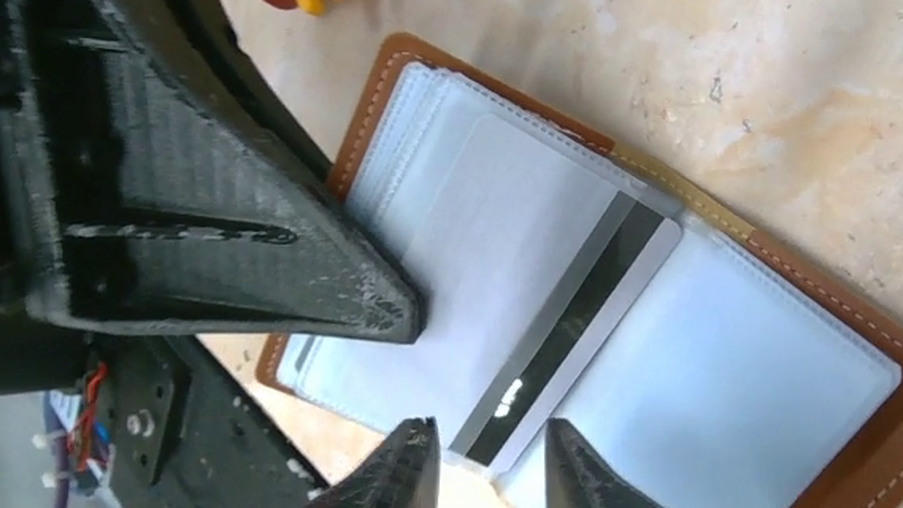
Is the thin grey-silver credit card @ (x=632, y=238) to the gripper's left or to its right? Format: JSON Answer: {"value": "right"}
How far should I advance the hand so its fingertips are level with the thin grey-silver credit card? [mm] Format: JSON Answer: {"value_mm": 40}
